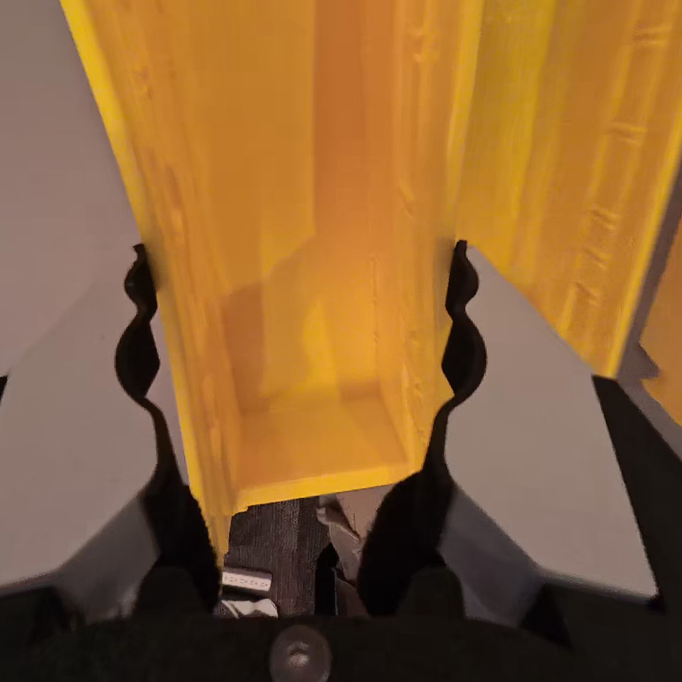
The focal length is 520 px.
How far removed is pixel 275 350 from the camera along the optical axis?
0.265m

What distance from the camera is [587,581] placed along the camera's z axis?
65mm

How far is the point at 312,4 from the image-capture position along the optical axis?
192mm

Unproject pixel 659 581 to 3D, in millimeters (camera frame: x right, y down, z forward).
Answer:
(37, 27, 65)

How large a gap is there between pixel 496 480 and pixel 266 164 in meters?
0.184

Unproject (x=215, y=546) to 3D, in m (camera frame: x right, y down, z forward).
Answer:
(-0.051, 0.080, 0.208)

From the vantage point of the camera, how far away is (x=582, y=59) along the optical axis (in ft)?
1.020

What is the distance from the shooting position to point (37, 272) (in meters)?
0.379

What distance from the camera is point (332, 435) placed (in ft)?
0.850

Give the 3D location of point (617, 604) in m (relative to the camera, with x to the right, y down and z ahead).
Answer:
(0.031, 0.029, 0.063)

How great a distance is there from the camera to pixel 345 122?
217 millimetres

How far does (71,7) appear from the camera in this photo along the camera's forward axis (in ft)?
0.339

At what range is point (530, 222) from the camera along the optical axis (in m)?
0.371
